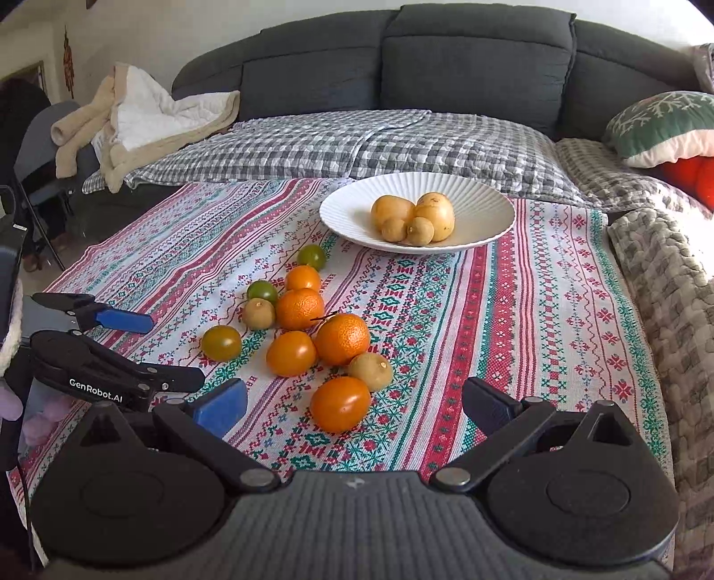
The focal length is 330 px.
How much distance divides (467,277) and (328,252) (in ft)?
0.49

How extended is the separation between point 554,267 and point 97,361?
0.38 m

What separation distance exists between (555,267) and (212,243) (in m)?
0.41

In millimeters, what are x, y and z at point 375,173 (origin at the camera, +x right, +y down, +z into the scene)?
(34, -204, 495)

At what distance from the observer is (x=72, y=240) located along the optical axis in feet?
5.14

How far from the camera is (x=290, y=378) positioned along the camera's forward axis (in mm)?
225

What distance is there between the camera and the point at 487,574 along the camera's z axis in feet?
0.11

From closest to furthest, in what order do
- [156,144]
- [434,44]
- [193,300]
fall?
[193,300], [434,44], [156,144]

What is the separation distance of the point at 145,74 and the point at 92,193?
0.70m

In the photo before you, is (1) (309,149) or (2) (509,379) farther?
(1) (309,149)

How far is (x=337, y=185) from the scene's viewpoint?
47.2 centimetres

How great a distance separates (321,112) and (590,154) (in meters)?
0.82

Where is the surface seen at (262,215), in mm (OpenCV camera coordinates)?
(-129, -123, 442)

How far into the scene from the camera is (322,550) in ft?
0.13

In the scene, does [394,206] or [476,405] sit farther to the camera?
[394,206]

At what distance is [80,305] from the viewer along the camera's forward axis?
207 mm

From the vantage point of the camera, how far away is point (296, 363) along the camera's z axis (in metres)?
0.21

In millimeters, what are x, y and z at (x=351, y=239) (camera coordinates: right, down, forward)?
(-2, -56, 286)

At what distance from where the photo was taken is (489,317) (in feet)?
0.82

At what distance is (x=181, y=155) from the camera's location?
0.74 metres

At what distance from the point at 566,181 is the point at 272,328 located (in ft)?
1.46

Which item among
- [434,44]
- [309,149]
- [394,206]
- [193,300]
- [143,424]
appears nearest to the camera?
[143,424]

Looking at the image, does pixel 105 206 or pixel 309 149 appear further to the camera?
pixel 105 206
